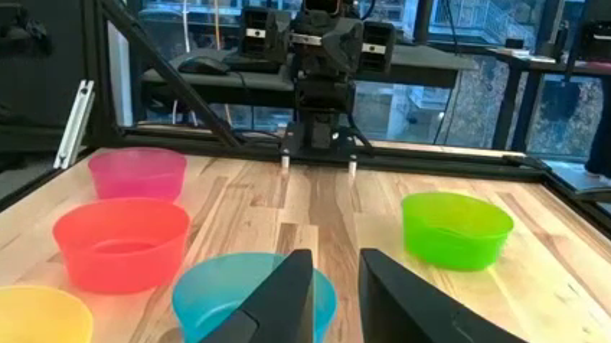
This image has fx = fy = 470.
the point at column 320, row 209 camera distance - 600 mm
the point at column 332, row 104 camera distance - 743 mm
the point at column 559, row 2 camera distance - 3185 mm
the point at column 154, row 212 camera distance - 475 mm
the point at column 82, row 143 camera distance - 767 mm
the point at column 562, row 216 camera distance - 646 mm
